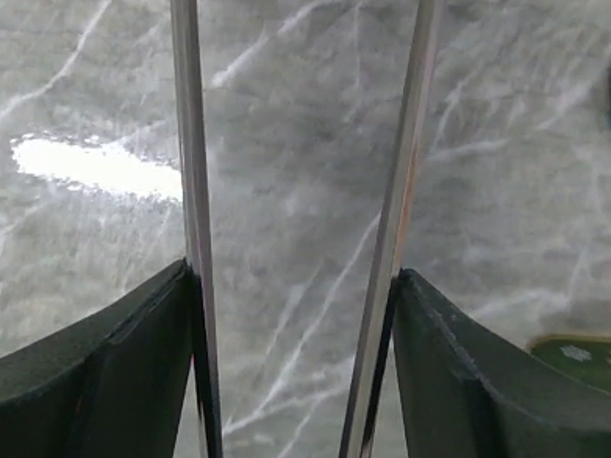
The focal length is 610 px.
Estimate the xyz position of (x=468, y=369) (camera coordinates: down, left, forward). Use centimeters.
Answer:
(2.0, -2.3, 8.6)

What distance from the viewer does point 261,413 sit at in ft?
0.879

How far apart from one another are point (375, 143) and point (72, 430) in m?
0.167

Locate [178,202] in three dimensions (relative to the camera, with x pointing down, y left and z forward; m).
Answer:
(-0.010, 0.047, 0.229)

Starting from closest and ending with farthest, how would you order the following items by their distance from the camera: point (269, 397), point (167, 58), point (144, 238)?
point (167, 58) < point (144, 238) < point (269, 397)

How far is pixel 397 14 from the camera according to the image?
0.208 m

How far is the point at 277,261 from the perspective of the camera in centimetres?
24.1

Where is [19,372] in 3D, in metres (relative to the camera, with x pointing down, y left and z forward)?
(0.019, 0.038, 0.083)

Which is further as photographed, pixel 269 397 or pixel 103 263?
pixel 269 397

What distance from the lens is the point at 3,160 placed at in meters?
0.220

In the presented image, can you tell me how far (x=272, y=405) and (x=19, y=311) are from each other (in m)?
0.110

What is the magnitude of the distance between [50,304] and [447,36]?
0.181 metres

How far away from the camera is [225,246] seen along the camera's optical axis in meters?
0.237

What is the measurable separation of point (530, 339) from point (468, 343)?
0.596ft

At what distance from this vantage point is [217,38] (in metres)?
0.208

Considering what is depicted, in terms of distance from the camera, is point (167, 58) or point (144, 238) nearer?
point (167, 58)

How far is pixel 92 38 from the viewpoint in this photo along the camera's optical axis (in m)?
0.206

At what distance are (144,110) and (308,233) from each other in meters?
0.076

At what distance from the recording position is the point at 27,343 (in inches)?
9.79

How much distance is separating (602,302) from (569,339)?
21mm

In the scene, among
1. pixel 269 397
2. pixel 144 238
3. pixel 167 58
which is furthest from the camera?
pixel 269 397

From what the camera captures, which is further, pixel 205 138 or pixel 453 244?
pixel 453 244

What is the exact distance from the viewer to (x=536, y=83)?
0.719 ft
